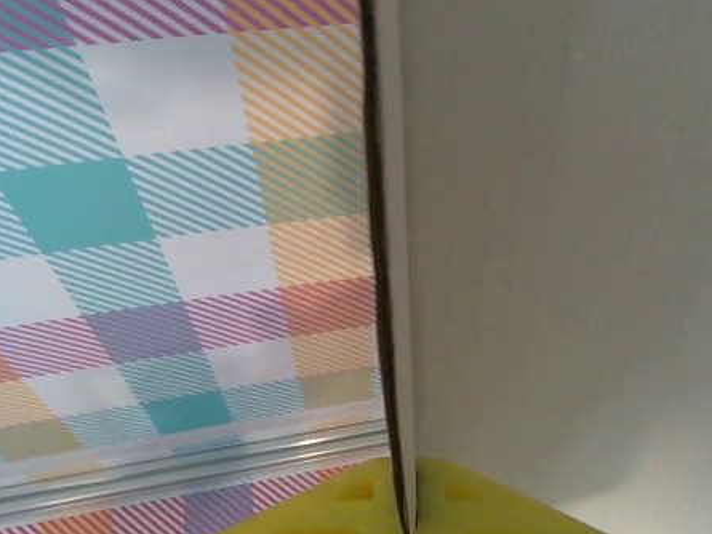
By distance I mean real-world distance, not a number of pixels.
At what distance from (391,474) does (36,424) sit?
0.741 m

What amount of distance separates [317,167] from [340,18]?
0.124 m

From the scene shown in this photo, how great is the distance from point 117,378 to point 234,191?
295 millimetres

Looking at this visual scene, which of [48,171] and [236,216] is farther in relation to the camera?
[236,216]

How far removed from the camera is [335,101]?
435 millimetres

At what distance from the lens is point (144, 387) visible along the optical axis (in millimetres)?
695

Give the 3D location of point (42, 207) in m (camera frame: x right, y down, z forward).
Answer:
(-0.229, -0.044, 0.473)

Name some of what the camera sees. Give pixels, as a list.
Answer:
- paper box (647, 191)

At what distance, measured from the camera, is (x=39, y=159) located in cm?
43.9

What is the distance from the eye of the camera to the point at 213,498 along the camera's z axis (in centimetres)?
83.3

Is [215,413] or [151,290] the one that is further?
[215,413]

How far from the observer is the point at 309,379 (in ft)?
2.423

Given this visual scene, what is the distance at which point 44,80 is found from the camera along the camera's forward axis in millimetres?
394

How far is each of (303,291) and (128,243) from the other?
0.163 m

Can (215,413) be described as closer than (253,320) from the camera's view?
No

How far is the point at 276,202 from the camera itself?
1.655 ft

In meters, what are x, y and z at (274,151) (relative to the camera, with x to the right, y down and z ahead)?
(-0.059, -0.085, 0.462)

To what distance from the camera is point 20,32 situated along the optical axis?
0.368m
